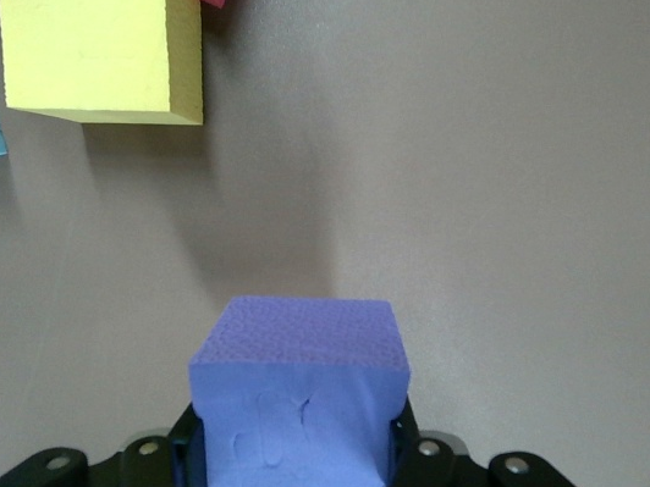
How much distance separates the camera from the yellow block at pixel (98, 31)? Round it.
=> 18 centimetres from the camera.
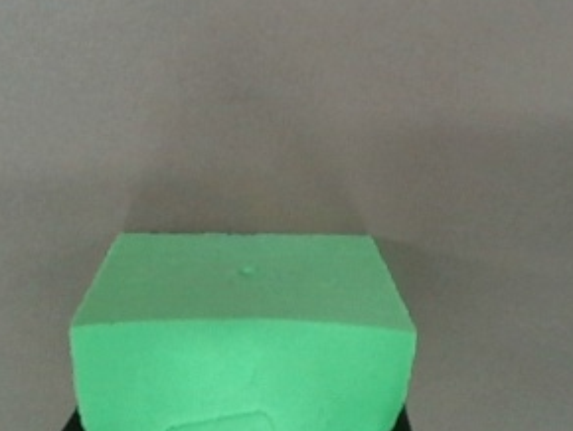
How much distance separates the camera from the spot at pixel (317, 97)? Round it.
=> 18 centimetres from the camera.
